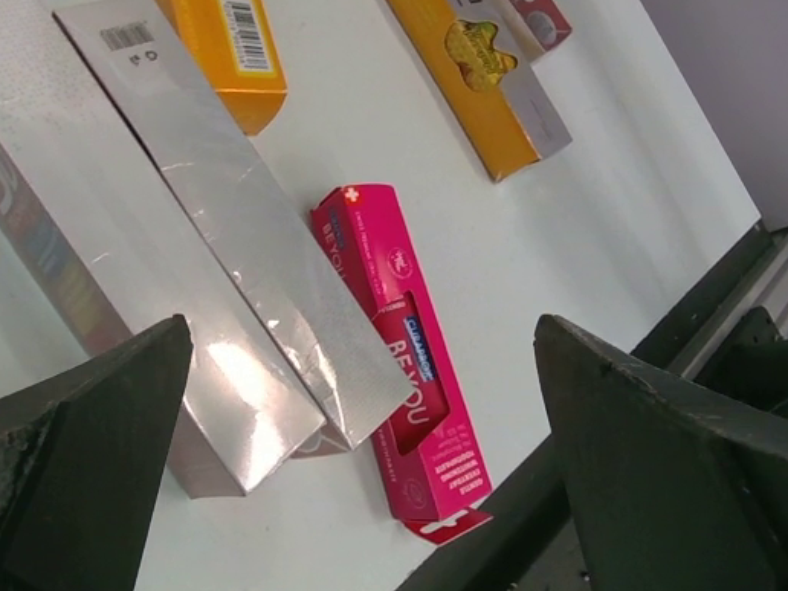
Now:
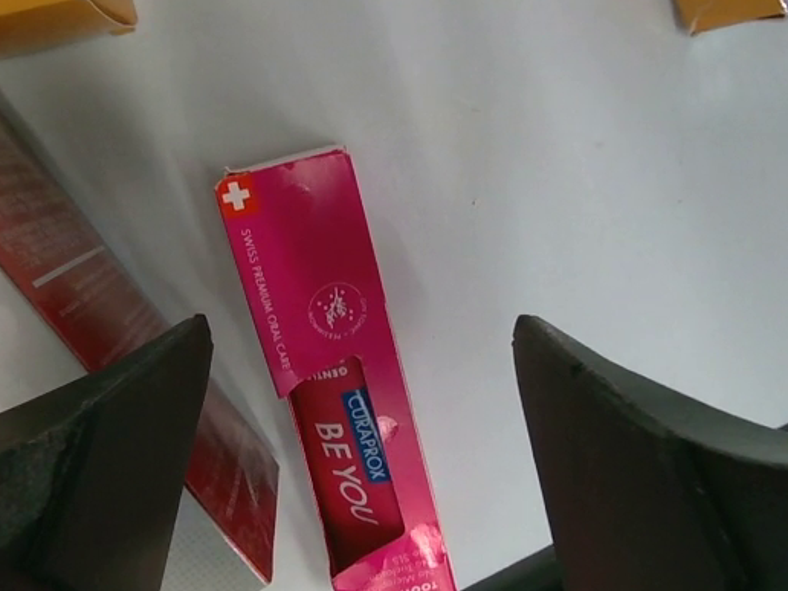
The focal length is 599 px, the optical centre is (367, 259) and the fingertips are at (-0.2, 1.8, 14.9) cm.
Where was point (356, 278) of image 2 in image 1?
[405, 248]
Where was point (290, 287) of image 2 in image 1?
[378, 246]
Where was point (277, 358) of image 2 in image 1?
[374, 287]
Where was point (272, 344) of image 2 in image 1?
[371, 278]
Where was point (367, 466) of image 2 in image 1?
[421, 369]
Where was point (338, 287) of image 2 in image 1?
[399, 250]
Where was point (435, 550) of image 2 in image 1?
[468, 426]
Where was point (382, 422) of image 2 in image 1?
[428, 336]
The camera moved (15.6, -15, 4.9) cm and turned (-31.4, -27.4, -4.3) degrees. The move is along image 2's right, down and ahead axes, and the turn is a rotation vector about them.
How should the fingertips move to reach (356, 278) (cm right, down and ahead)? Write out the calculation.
Same point in image 1: (405, 248)
Lens distortion: small
Corrected for the turn = (405, 248) rotated by (31.4, 27.4, 4.3) degrees = (798, -151)
Disparity in x = 798 - 356 = 442 px
Pixels from centre = 798 - 367 = 431 px
Depth = (focal length * move right - pixels from centre * move ahead) / disparity = (599 * 15.6 - 431 * 4.9) / 442 = (9344.4 - 2111.9) / 442 = 7232.5 / 442 = 16.4 cm
Right of the camera = (x - centre x) * depth / focal length = (356 - 367) * 16.4 / 599 = -0.3 cm
Down from the camera = (y - centre y) * depth / focal length = (278 - 259) * 16.4 / 599 = 0.5 cm
From the fingertips = (right, down, depth) - fingertips = (-0.3, 0.5, 16.4) - (-0.2, 1.8, 14.9) = (-0.1, -1.3, 1.5) cm
If I closed now, would that point be between the fingertips? no
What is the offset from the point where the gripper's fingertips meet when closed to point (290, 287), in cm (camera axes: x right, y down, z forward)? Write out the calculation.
Same point in image 1: (378, 246)
Lens distortion: small
Corrected for the turn = (378, 246) rotated by (31.4, 27.4, 4.3) degrees = (755, -151)
Disparity in x = 755 - 290 = 465 px
Pixels from centre = 755 - 367 = 388 px
Depth = (focal length * move right - pixels from centre * move ahead) / disparity = (599 * 15.6 - 388 * 4.9) / 465 = (9344.4 - 1901.2) / 465 = 7443.2 / 465 = 16.0 cm
Right of the camera = (x - centre x) * depth / focal length = (290 - 367) * 16.0 / 599 = -2.1 cm
Down from the camera = (y - centre y) * depth / focal length = (287 - 259) * 16.0 / 599 = 0.7 cm
From the fingertips = (right, down, depth) - fingertips = (-2.1, 0.7, 16.0) - (-0.2, 1.8, 14.9) = (-1.9, -1.1, 1.1) cm
If I closed now, would that point be between the fingertips? maybe
